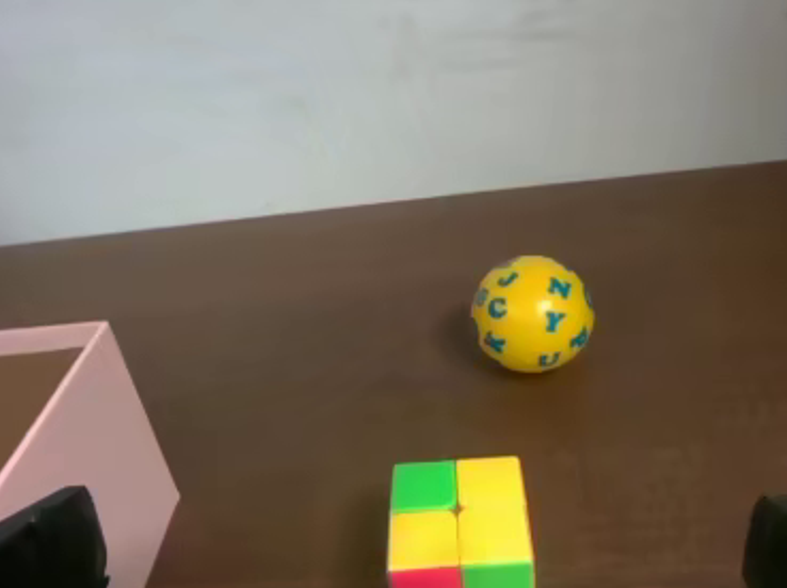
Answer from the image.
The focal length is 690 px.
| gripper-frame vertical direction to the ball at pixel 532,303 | Down |
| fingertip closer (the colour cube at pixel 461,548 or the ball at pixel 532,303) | The colour cube |
